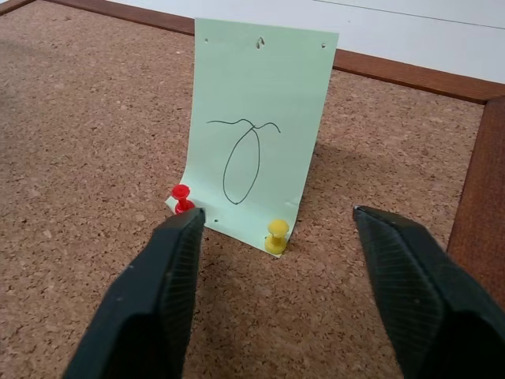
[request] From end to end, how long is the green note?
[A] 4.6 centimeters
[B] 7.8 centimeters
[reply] B
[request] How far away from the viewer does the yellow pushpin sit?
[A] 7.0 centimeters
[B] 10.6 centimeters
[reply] B
